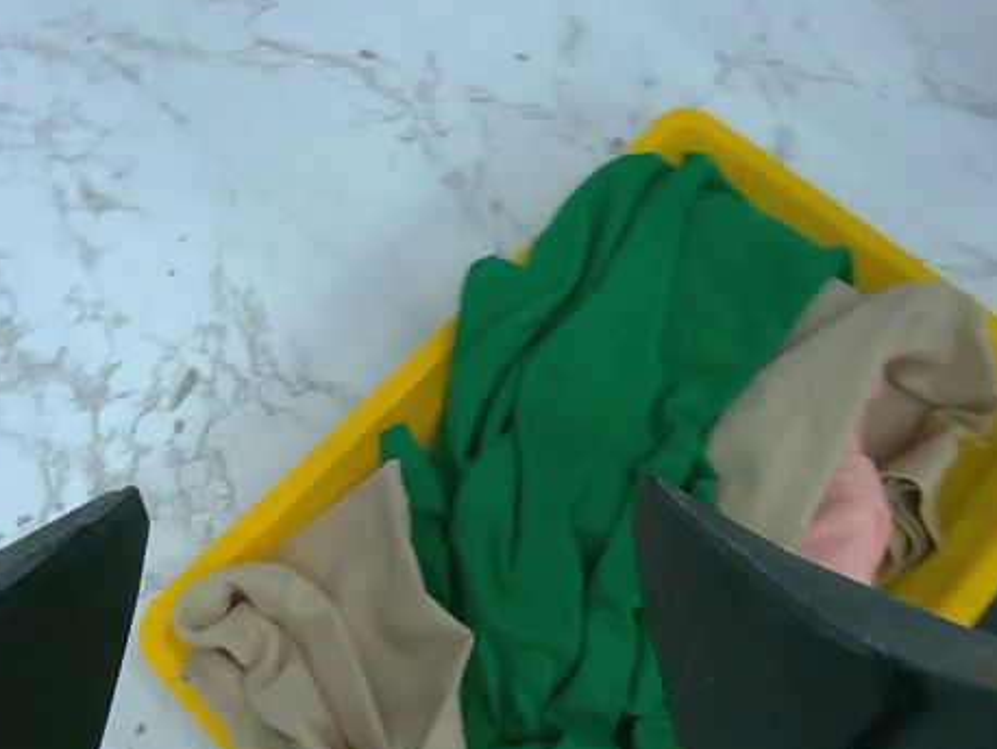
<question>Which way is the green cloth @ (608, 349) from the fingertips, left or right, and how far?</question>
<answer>Right 9.6 cm</answer>
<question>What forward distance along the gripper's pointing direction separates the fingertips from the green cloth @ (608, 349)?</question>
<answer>Roughly 17.7 cm</answer>
